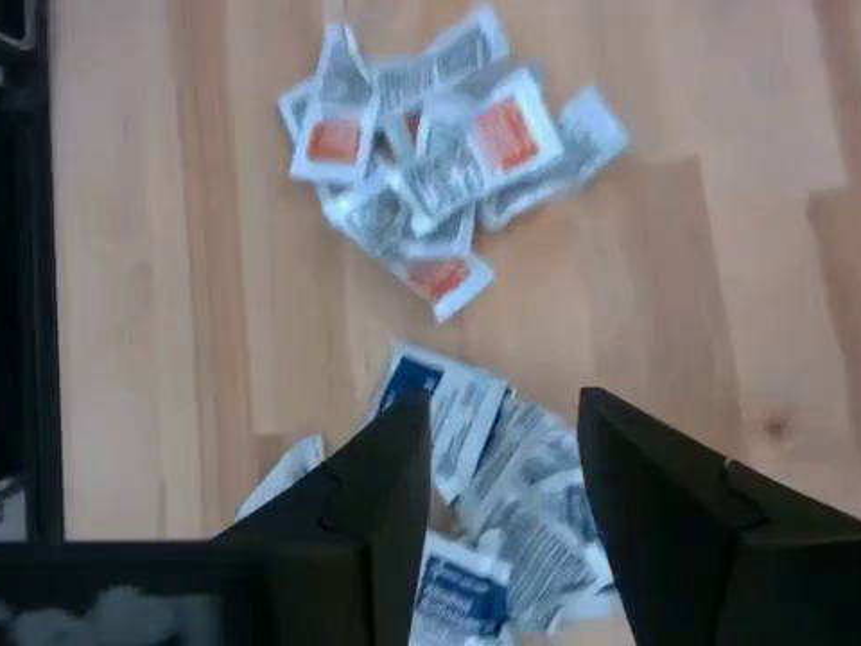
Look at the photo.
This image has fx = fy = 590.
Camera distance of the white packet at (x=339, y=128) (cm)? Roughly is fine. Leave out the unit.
22

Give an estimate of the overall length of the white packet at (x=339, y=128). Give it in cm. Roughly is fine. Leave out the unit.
5

